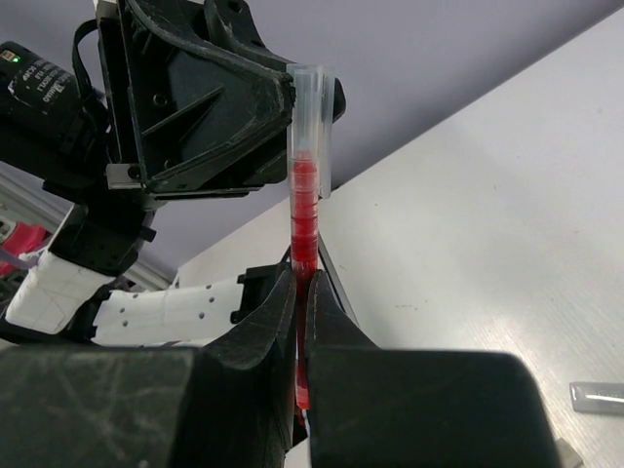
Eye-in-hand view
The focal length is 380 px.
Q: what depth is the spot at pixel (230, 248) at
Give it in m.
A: Looks like 0.693 m.
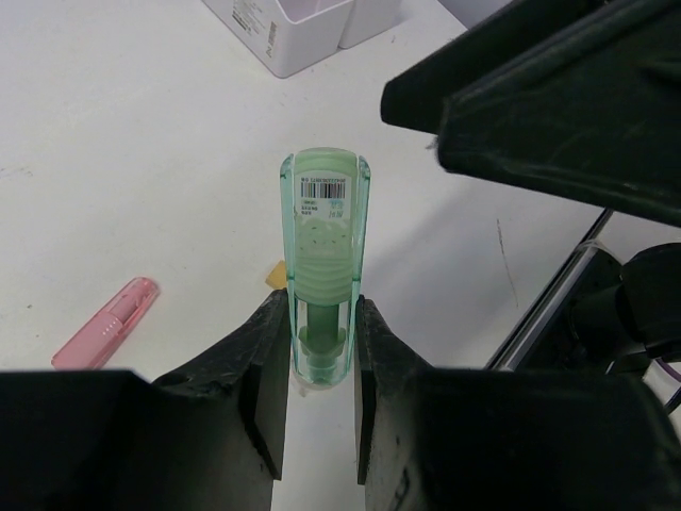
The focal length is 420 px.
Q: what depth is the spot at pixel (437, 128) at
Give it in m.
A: Looks like 0.131 m.
